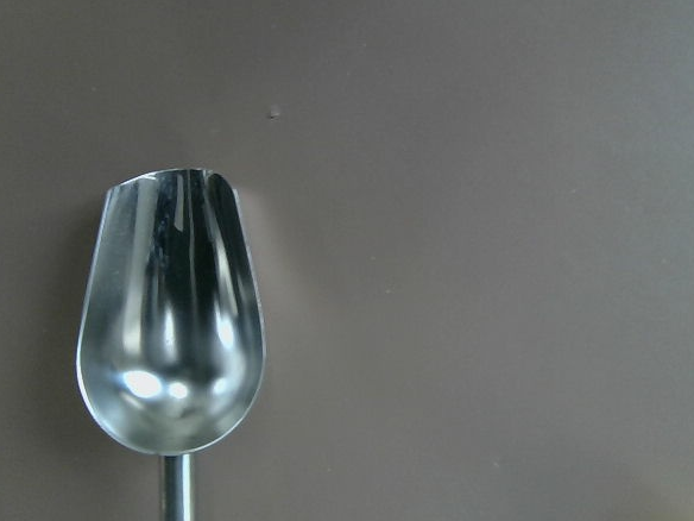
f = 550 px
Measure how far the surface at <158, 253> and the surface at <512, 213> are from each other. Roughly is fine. It's about 20 cm.
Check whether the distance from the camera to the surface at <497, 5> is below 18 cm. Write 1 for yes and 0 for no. 0
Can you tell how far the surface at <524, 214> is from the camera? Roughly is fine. Approximately 30 cm.
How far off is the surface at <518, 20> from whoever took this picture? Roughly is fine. Roughly 29 cm.
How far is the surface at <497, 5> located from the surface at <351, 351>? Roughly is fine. About 20 cm apart.
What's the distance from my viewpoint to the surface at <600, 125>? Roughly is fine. Roughly 29 cm.
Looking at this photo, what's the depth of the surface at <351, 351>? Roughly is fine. Maybe 32 cm.
